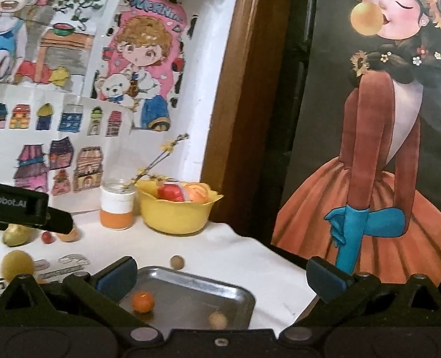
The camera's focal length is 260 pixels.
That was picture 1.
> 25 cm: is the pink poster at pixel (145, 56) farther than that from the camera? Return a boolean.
true
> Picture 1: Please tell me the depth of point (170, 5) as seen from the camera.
around 58.2 cm
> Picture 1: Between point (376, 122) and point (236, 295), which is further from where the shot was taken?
point (376, 122)
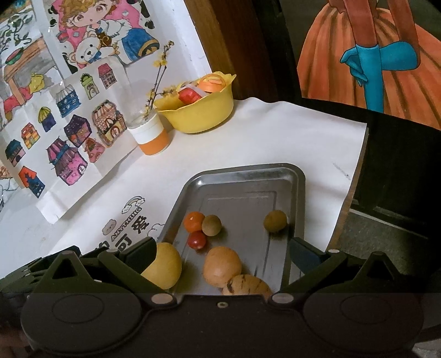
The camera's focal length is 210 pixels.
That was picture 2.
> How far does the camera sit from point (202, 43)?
around 48.0 cm
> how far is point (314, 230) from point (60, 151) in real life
around 51.1 cm
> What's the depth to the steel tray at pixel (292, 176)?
around 29.2 cm
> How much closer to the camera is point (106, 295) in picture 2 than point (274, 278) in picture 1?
45.3 cm
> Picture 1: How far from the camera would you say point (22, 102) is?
around 37.8 cm
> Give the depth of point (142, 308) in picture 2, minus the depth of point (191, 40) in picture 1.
-62.9 cm
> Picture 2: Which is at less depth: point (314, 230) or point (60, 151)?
point (314, 230)
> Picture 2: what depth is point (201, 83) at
around 48.1 cm
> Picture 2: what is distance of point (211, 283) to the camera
around 20.9 cm
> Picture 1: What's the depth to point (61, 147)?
around 46.8 cm
